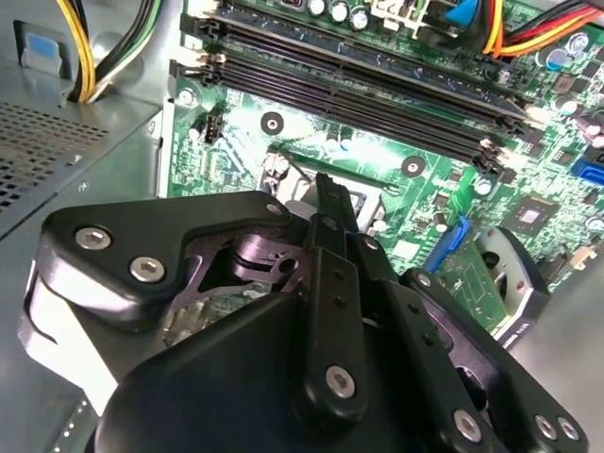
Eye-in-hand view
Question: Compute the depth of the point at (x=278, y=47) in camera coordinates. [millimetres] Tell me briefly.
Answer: Around 160 millimetres.

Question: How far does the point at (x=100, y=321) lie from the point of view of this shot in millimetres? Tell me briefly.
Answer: Somewhere near 68 millimetres.

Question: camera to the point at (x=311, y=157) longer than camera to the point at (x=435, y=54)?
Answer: yes

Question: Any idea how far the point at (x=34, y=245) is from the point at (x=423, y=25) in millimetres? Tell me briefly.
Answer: roughly 162 millimetres

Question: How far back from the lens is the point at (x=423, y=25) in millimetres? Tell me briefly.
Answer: The depth is 147 millimetres.

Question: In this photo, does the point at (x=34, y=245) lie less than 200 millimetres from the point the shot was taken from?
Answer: yes

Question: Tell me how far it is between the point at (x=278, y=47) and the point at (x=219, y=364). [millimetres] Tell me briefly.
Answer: Roughly 140 millimetres.

